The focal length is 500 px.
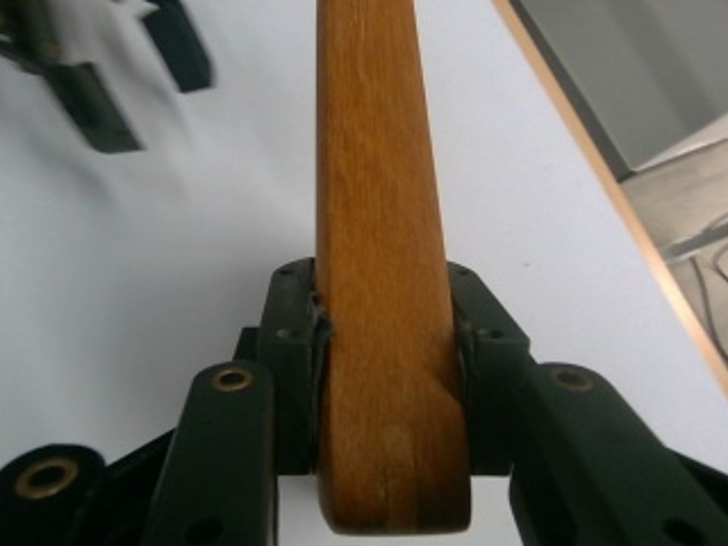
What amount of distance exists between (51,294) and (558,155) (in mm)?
370

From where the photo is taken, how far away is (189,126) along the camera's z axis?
0.26m

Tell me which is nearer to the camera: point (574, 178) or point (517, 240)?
point (517, 240)

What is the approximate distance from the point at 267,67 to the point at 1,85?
141 millimetres

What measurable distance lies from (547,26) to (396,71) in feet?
5.97

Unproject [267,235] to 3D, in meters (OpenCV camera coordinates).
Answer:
(-0.051, -0.020, 0.256)

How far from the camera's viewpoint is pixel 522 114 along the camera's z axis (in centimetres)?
40.6

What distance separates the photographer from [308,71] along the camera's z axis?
12.24 inches

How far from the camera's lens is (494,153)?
0.37 m

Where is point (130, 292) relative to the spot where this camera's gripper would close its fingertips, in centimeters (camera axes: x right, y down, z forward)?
(-10.5, 0.0, 10.0)

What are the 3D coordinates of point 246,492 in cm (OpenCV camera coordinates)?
(-1.3, 2.4, 5.2)

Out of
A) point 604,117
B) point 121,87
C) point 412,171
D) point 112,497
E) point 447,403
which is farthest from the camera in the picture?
point 604,117

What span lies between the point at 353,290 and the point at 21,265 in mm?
176

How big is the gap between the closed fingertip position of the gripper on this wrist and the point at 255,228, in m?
0.16

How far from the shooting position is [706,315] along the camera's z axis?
1.66 metres

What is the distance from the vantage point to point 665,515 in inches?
2.03

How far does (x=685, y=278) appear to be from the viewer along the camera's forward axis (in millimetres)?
1680

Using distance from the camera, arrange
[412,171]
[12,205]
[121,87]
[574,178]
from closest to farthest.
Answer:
[412,171]
[12,205]
[121,87]
[574,178]

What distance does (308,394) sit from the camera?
0.08 metres

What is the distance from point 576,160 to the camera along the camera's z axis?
0.42m

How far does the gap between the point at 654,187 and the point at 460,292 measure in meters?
1.99

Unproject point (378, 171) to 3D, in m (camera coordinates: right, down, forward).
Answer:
(0.003, -0.021, 0.102)

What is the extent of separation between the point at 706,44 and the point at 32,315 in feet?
5.69

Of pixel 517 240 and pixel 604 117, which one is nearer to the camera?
pixel 517 240

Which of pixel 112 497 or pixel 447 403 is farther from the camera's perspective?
pixel 447 403

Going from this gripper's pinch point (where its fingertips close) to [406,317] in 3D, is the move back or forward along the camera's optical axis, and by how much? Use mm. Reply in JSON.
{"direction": "back", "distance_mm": 24}

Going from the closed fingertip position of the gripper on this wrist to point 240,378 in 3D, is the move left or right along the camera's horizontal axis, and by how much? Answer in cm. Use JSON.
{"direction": "left", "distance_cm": 2.0}
